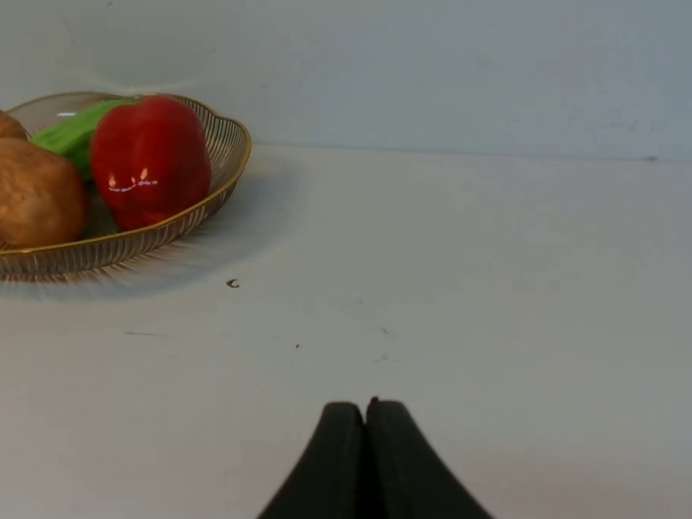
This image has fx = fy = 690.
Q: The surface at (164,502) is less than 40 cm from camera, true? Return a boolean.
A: true
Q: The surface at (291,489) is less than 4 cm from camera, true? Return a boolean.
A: false
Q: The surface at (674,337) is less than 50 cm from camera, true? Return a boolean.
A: true
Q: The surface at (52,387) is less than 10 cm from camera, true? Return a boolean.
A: false
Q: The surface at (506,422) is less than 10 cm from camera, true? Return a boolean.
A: false
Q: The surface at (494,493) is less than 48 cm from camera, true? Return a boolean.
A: true
